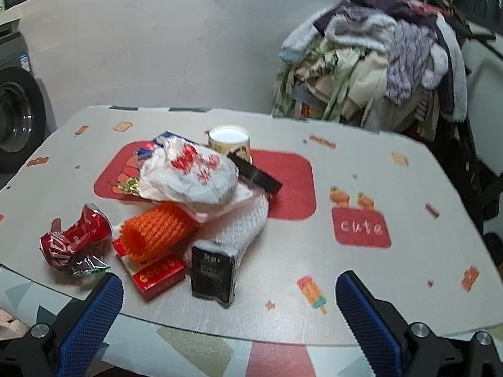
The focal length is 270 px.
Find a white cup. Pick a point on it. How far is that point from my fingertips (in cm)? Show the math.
Where the fingertips would meet: pixel (232, 274), depth ≈ 12.9 cm
White cup: pixel (230, 139), depth ≈ 44.2 cm
Forward = object depth - fingertip depth = 44.2 - 12.9 = 31.3 cm
Right of the fingertips ≈ -0.1 cm
Down from the fingertips ≈ -14.2 cm
Distance = √(forward² + right² + down²) = √(31.3² + (-0.1)² + (-14.2)²) = 34.4 cm
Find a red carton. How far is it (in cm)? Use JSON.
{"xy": [156, 274], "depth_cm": 28.8}
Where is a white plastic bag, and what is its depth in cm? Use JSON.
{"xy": [187, 175], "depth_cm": 29.0}
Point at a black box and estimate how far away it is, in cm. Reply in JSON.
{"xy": [212, 274], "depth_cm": 27.4}
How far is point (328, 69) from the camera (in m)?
0.788
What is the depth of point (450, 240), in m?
0.339
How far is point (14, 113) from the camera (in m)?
0.932
